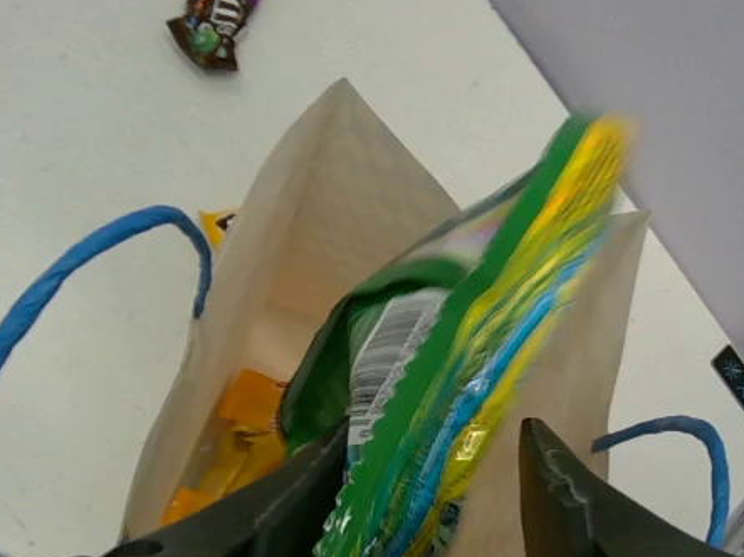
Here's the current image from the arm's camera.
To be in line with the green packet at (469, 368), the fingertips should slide 0.6 centimeters right.
